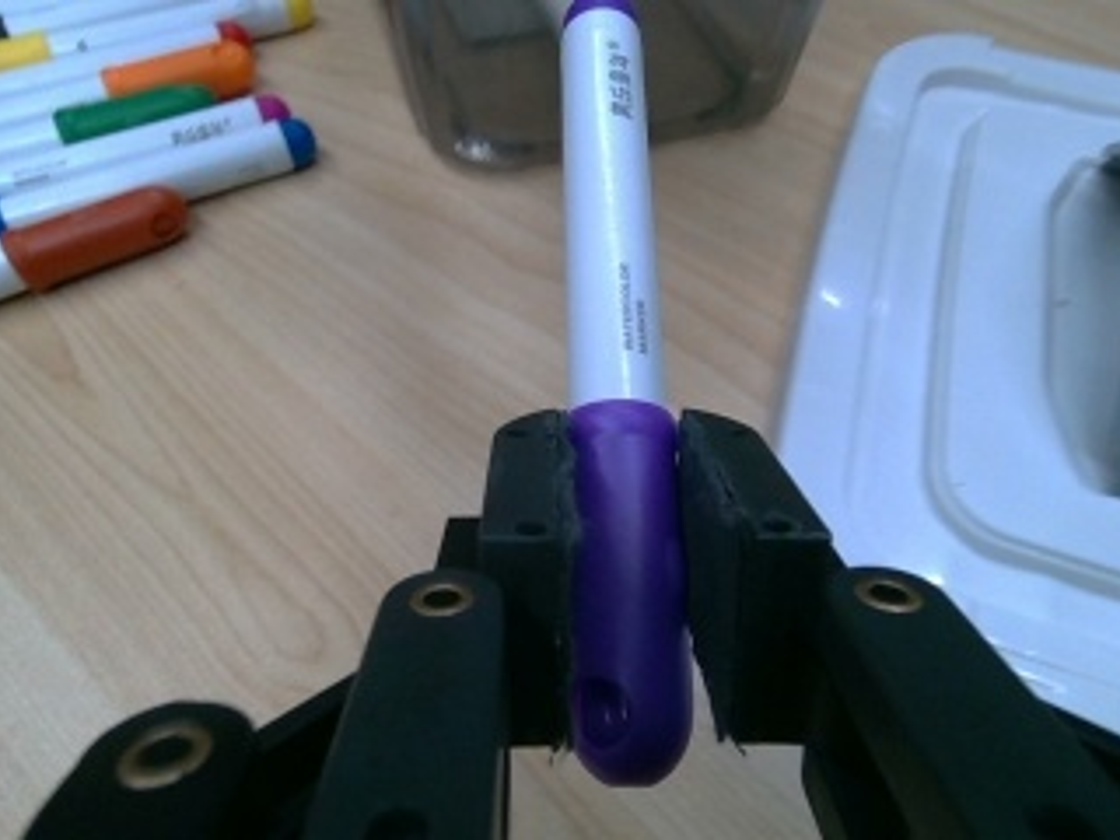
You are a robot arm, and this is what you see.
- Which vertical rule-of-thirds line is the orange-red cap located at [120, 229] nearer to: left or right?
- left
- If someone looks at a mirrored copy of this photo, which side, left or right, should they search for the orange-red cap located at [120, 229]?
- right
